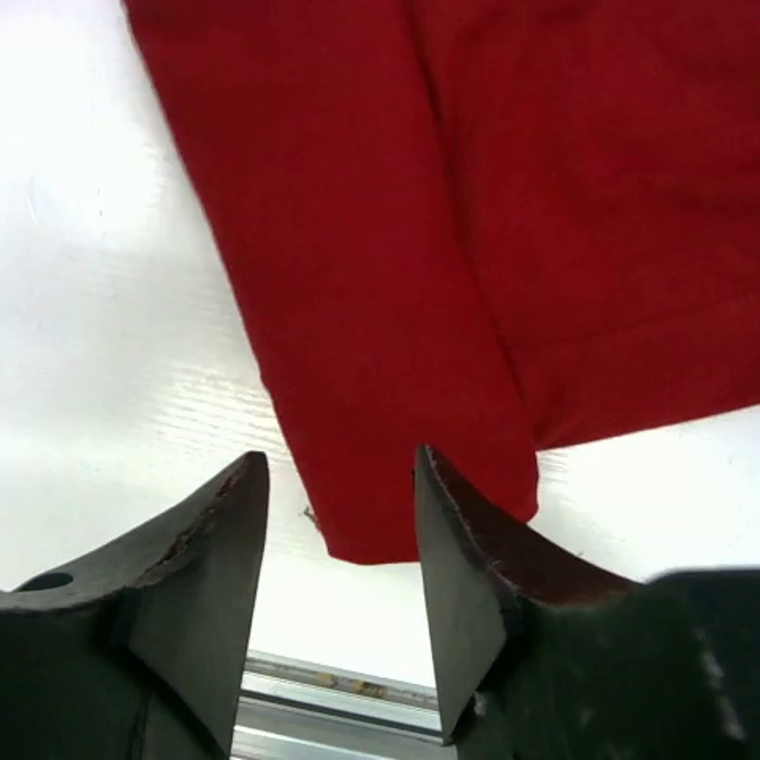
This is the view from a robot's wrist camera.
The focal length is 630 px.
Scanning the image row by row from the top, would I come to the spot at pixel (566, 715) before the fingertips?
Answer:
No.
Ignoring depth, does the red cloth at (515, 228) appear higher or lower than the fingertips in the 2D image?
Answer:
In the 2D image, the red cloth at (515, 228) appears higher than the fingertips.
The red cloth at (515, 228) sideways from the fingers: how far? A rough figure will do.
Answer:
Probably 6 centimetres right.
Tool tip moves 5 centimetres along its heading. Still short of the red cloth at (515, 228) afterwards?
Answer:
Yes
